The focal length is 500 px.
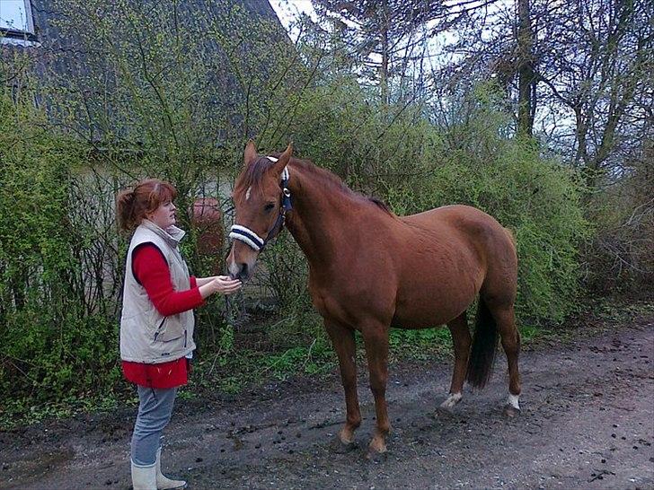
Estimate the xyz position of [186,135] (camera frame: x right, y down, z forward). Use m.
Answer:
(-1.24, -0.97, 4.43)

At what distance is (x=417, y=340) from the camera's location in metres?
6.03

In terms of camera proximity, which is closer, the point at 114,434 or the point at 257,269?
the point at 114,434

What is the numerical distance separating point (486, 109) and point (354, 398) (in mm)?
4495

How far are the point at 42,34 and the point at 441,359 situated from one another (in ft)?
17.5

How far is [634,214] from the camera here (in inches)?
332

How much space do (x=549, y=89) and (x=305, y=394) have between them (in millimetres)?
7758

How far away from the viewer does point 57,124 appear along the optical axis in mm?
4074

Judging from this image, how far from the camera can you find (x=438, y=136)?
5.95 metres

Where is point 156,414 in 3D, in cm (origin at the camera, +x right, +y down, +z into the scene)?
(-88, 87, 258)

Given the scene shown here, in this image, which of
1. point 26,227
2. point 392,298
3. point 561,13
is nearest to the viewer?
point 392,298

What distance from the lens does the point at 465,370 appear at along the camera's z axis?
430cm

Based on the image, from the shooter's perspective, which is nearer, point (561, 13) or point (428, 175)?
point (428, 175)

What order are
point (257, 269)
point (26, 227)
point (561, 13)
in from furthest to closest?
point (561, 13) → point (257, 269) → point (26, 227)

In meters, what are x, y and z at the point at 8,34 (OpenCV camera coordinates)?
(-3.60, -2.38, 5.67)

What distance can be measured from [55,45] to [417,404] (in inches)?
182

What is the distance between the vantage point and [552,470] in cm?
314

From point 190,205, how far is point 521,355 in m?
4.05

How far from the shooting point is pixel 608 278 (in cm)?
838

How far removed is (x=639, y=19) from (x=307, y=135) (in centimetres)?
733

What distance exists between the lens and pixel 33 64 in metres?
4.33

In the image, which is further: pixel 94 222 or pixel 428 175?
pixel 428 175

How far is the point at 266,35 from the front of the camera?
469 centimetres
